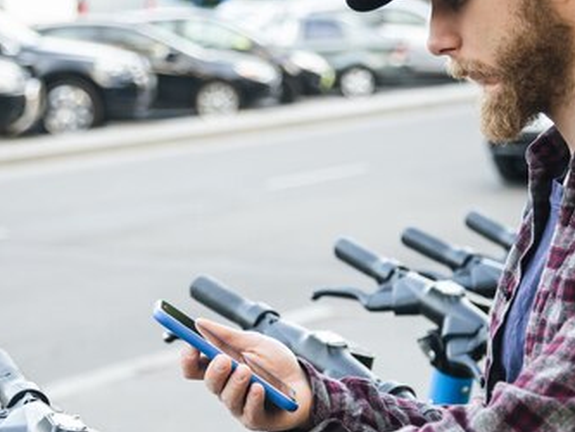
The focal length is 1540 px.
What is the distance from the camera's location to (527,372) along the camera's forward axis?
4.71ft

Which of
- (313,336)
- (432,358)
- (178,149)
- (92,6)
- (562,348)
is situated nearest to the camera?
(562,348)

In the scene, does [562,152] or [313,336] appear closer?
[562,152]

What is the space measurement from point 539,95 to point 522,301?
0.25 metres

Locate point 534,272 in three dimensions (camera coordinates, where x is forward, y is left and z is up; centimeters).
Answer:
(174, -28, -6)

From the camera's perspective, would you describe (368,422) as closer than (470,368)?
Yes

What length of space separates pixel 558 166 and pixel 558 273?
0.27 metres

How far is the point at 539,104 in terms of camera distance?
1643 millimetres

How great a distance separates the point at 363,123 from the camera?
21.4 metres

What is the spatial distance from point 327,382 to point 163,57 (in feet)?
67.2

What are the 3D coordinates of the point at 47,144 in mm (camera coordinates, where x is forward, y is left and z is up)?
(18129, 2818, 841)

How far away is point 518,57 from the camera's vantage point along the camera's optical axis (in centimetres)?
161

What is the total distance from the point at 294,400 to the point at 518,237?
332 mm

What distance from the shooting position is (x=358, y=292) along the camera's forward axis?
2.73m

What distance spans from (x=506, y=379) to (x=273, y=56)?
22424 millimetres

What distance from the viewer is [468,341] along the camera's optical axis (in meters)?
2.45

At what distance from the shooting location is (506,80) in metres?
1.63

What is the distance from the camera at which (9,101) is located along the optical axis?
18.6 m

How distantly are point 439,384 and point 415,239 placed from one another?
17.5 inches

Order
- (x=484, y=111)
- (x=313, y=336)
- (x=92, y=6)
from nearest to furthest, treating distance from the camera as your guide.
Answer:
(x=484, y=111)
(x=313, y=336)
(x=92, y=6)

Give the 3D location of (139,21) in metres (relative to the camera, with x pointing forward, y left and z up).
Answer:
(23.37, 2.24, 2.93)

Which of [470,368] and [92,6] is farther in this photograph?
[92,6]

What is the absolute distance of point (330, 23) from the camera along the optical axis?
26409 mm
